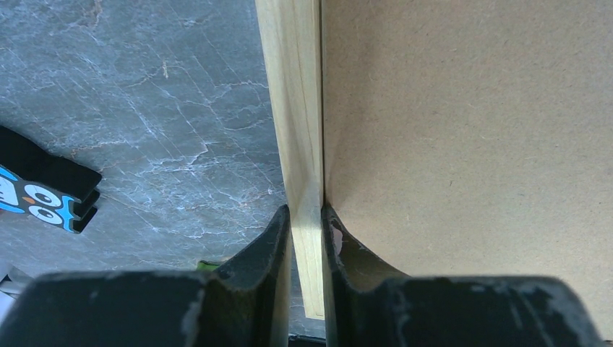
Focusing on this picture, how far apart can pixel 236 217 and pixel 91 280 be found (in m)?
0.148

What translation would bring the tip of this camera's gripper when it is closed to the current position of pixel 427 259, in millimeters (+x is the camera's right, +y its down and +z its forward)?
(69, 30, 31)

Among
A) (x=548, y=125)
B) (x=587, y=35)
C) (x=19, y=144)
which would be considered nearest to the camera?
(x=587, y=35)

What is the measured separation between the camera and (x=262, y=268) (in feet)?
0.258

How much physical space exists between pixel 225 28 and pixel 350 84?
0.044m

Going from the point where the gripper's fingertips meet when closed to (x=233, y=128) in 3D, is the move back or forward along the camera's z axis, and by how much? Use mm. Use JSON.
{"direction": "back", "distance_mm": 19}

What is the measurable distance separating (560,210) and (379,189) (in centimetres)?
7.8

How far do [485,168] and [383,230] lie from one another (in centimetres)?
6.2

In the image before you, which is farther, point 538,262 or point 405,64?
point 538,262

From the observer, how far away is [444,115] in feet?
0.361

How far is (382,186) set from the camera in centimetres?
14.1

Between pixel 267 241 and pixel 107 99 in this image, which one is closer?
pixel 267 241

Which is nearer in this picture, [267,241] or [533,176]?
[267,241]

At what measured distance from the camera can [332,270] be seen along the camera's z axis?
3.03 inches

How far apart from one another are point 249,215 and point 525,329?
6.15 inches

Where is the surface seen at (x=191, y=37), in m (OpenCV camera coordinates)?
(-0.040, -0.045, 0.104)

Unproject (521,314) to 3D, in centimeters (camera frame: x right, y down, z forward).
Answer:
(2.1, 1.4, 3.1)

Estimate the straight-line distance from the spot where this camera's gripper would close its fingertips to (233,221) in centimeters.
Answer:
5.7

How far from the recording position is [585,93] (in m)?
0.097

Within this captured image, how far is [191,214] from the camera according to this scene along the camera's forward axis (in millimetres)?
185

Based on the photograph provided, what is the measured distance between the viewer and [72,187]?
0.522 feet

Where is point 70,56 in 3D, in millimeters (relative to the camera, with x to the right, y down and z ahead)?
(-91, -45, 116)

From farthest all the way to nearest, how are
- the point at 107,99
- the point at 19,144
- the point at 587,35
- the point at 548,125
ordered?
1. the point at 19,144
2. the point at 107,99
3. the point at 548,125
4. the point at 587,35

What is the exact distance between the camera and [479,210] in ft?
0.468

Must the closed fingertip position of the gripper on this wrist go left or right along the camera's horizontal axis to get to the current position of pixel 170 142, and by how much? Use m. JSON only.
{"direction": "left", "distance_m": 0.063}

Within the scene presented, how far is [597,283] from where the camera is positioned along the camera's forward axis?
171 millimetres

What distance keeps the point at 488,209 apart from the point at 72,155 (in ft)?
0.680
